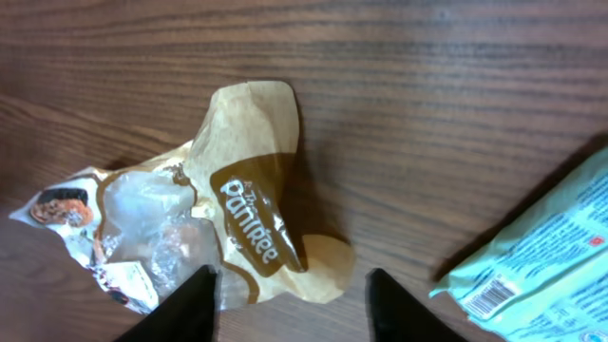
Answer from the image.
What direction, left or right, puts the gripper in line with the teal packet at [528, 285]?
From what I can see, right.
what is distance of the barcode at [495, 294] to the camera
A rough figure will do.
The depth is 7in.
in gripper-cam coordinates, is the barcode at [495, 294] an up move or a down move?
Nudge it down.
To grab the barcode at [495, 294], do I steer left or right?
It's right for the barcode at [495, 294].
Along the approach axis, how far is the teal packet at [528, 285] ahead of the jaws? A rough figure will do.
Around 2in forward.
